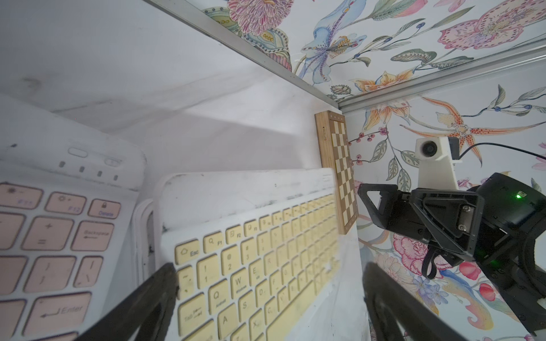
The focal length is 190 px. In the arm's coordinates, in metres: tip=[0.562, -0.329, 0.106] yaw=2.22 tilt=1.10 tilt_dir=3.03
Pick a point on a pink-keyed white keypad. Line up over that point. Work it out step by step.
Pink-keyed white keypad: pixel (44, 236)
Where the gripper would land: (219, 263)
Offset right in the image ≈ -0.071 m
Offset up in the image ≈ 0.017 m
Image right, in the arm's axes = (cos(yaw), sin(yaw)) = (cos(2.22), sin(2.22)) = (-0.605, 0.797)
Image up, in the arm's axes = (-sin(yaw), cos(yaw)) = (-0.797, -0.605)
Move = offset right * image right + offset up * image up = -0.071 * (-0.605, 0.797) + 0.017 * (-0.797, -0.605) = (0.029, -0.067) m
Goal = tip + move = (0.562, -0.329) + (0.029, -0.067) = (0.591, -0.396) m
Length of the move = sqrt(0.029^2 + (-0.067)^2) = 0.073 m
Already lined up (within 0.02 m)? 0.073 >= 0.02, so no
